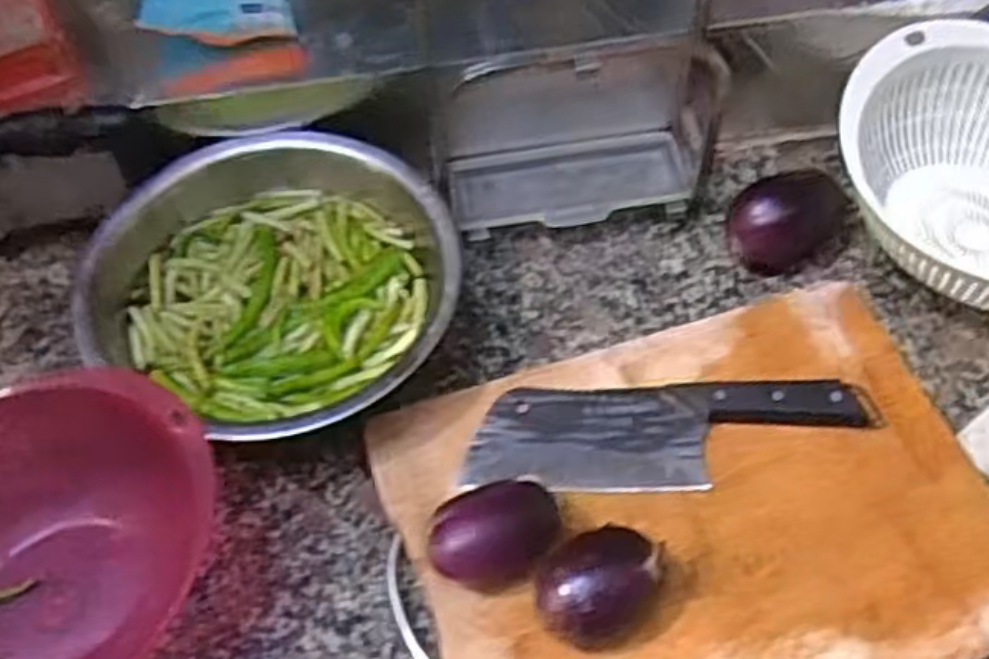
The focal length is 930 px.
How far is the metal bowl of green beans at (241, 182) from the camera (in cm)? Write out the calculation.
Edge pixels: (74, 282), (462, 282)
Actual size ≈ 29.9 cm
Size in pixels = 462 - 74 = 388 px
Depth = focal length × actual size / size in pixels = 930 × 29.9 / 388 = 71.7 cm
